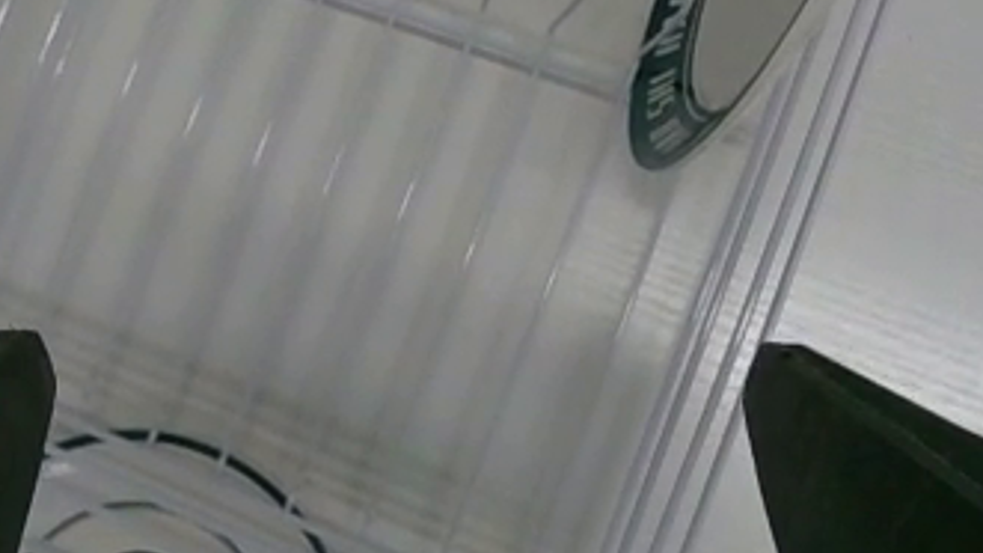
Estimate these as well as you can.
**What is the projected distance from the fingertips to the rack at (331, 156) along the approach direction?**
~9.3 inches.

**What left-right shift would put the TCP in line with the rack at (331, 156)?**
Left 1.0 inches.

